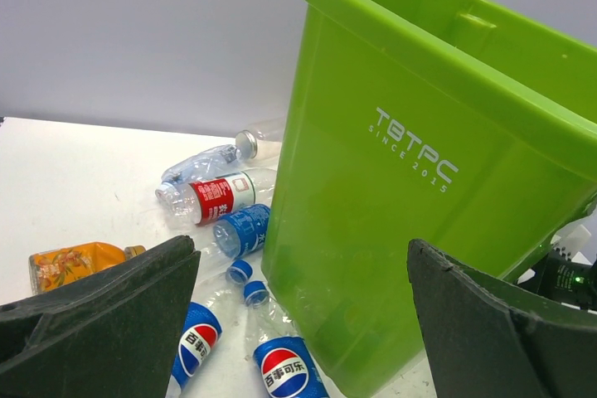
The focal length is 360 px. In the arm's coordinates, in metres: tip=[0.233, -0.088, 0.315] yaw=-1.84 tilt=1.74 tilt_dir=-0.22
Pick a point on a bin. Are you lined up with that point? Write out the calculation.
Bin: pixel (299, 249)
Where the gripper would land, going straight down: below the picture
Offset right in the picture ≈ 0.041 m
Offset up in the picture ≈ 0.173 m
Picture right, in the arm's axes = (cos(yaw), sin(yaw)) = (cos(-1.84), sin(-1.84)) = (-0.266, -0.964)
Picture up, in the arm's axes = (-sin(yaw), cos(yaw)) = (0.964, -0.266)
Move = offset right · picture right + offset up · picture up = 0.041 · (-0.266, -0.964) + 0.173 · (0.964, -0.266) = (0.156, -0.086) m
New position = tip + move = (0.233, -0.088) + (0.156, -0.086) = (0.389, -0.174) m
Distance to move = √(0.156² + (-0.086)²) = 0.178 m
Lined up (within 0.02 m)? 0.178 ≥ 0.02, so no
